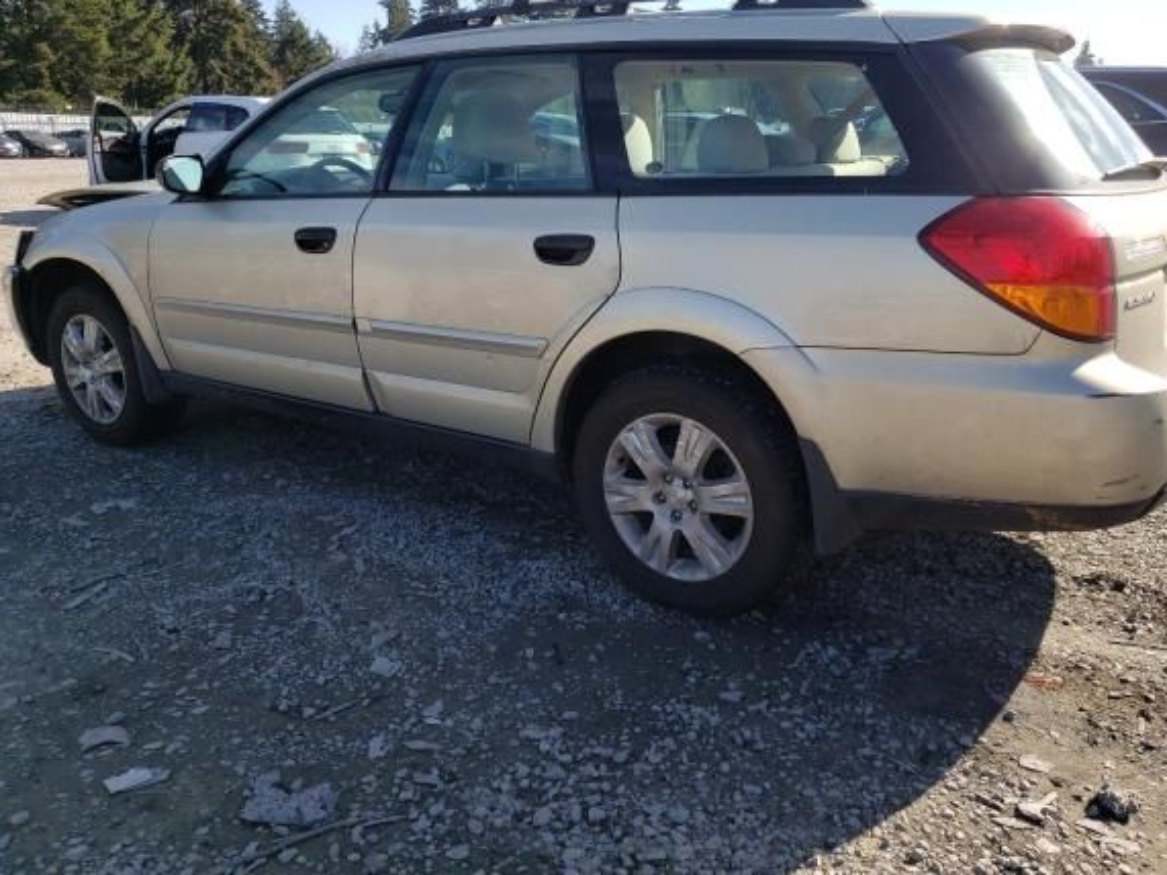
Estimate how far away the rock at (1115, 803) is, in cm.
237.1
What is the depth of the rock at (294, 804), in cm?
240.6
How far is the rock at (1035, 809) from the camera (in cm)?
237.9
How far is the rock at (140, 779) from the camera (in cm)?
249.2
